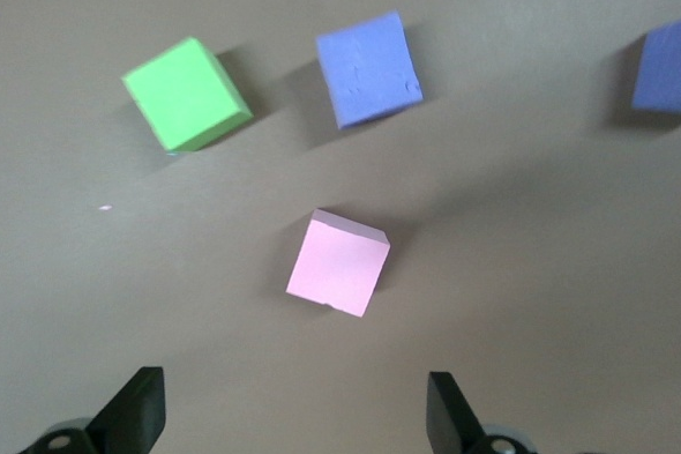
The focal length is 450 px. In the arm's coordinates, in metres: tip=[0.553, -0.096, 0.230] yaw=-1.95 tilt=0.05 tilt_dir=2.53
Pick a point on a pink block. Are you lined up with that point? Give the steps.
Pink block: pixel (342, 254)
Going straight down, the gripper lands at: (313, 276)
Offset right in the image ≈ 0.022 m
Offset up in the image ≈ 0.016 m
Image right, in the arm's axes = (cos(yaw), sin(yaw)) = (cos(-1.95), sin(-1.95)) = (-0.370, -0.929)
Image up, in the arm's axes = (-sin(yaw), cos(yaw)) = (0.929, -0.370)
Move = offset right · image right + offset up · image up = 0.022 · (-0.370, -0.929) + 0.016 · (0.929, -0.370) = (0.007, -0.026) m
New position = tip + move = (0.553, -0.096) + (0.007, -0.026) = (0.560, -0.122) m
Distance to move = √(0.007² + (-0.026)²) = 0.027 m
Lined up (within 0.02 m)? 0.027 ≥ 0.02, so no
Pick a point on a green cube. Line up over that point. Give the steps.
Green cube: pixel (184, 91)
Going straight down, the gripper lands at: (313, 276)
Offset right in the image ≈ -0.086 m
Offset up in the image ≈ 0.136 m
Image right, in the arm's axes = (cos(yaw), sin(yaw)) = (cos(-1.95), sin(-1.95)) = (-0.370, -0.929)
Image up, in the arm's axes = (-sin(yaw), cos(yaw)) = (0.929, -0.370)
Move = offset right · image right + offset up · image up = -0.086 · (-0.370, -0.929) + 0.136 · (0.929, -0.370) = (0.158, 0.030) m
New position = tip + move = (0.553, -0.096) + (0.158, 0.030) = (0.711, -0.066) m
Distance to move = √(0.158² + 0.030²) = 0.161 m
Already lined up (within 0.02 m)? 0.161 ≥ 0.02, so no
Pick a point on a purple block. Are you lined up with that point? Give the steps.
Purple block: pixel (365, 58)
Going straight down, the gripper lands at: (313, 276)
Offset right in the image ≈ 0.040 m
Offset up in the image ≈ 0.155 m
Image right, in the arm's axes = (cos(yaw), sin(yaw)) = (cos(-1.95), sin(-1.95)) = (-0.370, -0.929)
Image up, in the arm's axes = (-sin(yaw), cos(yaw)) = (0.929, -0.370)
Move = offset right · image right + offset up · image up = 0.040 · (-0.370, -0.929) + 0.155 · (0.929, -0.370) = (0.129, -0.095) m
New position = tip + move = (0.553, -0.096) + (0.129, -0.095) = (0.682, -0.191) m
Distance to move = √(0.129² + (-0.095)²) = 0.160 m
Lined up (within 0.02 m)? 0.160 ≥ 0.02, so no
